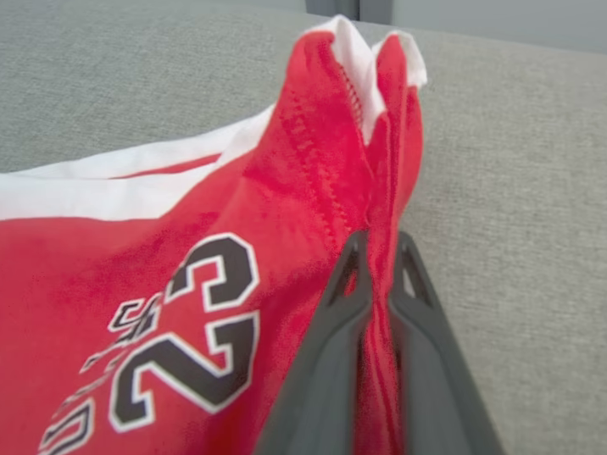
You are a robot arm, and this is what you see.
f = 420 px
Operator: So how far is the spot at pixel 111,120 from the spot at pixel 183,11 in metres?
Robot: 0.097 m
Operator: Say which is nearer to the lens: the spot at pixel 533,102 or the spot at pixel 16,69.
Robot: the spot at pixel 533,102
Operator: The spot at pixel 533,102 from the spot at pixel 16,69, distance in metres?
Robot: 0.259 m
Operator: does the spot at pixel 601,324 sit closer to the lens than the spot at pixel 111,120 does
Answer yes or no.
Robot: yes
